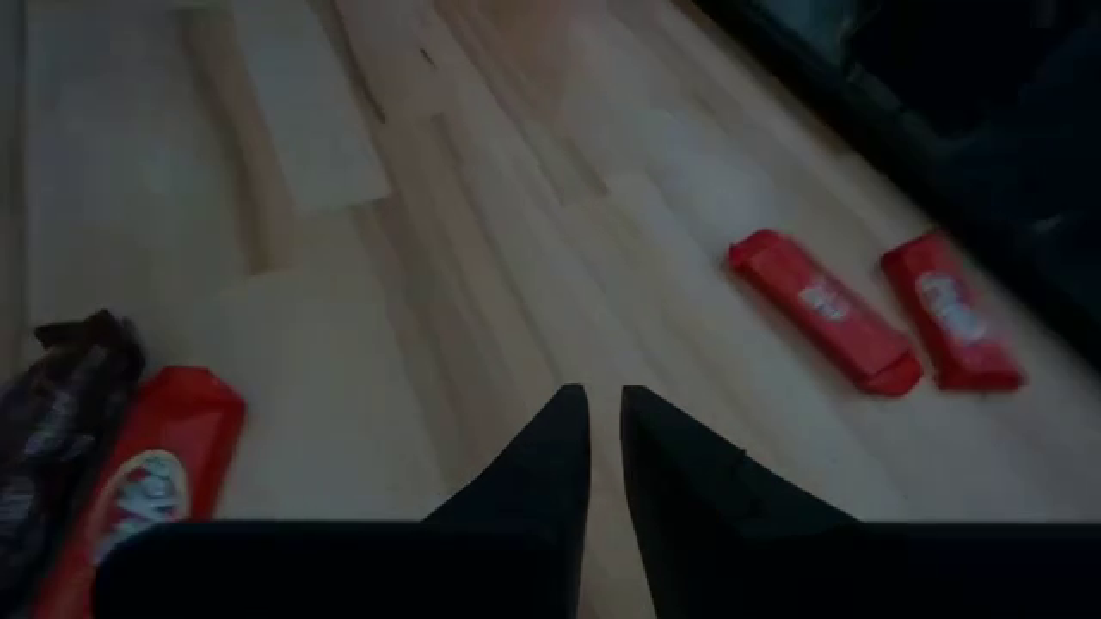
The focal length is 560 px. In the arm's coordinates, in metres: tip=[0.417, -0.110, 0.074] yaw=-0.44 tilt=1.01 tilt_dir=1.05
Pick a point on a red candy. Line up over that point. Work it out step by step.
Red candy: at (159, 484)
Where the gripper would land: (557, 530)
Error right in the image ≈ -0.116 m
Error up in the image ≈ 0.005 m
Image right, in the arm's axes = (cos(yaw), sin(yaw)) = (cos(-0.44), sin(-0.44)) = (0.905, -0.426)
Image up, in the arm's axes = (-sin(yaw), cos(yaw)) = (0.426, 0.905)
Move = error right × image right + error up × image up = -0.116 × (0.905, -0.426) + 0.005 × (0.426, 0.905) = (-0.103, 0.054) m
Target = tip + move = (0.417, -0.110) + (-0.103, 0.054) = (0.314, -0.056) m
Distance to move = √((-0.103)² + 0.054²) = 0.116 m
Lined up to begin with (within 0.02 m)? 0.116 ≥ 0.02, so no
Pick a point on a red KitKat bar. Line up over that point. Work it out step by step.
Red KitKat bar: at (869, 351)
Where the gripper would land: (557, 530)
Error right in the image ≈ 0.124 m
Error up in the image ≈ 0.070 m
Image right, in the arm's axes = (cos(yaw), sin(yaw)) = (cos(-0.44), sin(-0.44)) = (0.905, -0.426)
Image up, in the arm's axes = (-sin(yaw), cos(yaw)) = (0.426, 0.905)
Move = error right × image right + error up × image up = 0.124 × (0.905, -0.426) + 0.070 × (0.426, 0.905) = (0.142, 0.011) m
Target = tip + move = (0.417, -0.110) + (0.142, 0.011) = (0.559, -0.099) m
Distance to move = √(0.142² + 0.011²) = 0.142 m
Lined up to begin with (within 0.02 m)? 0.142 ≥ 0.02, so no
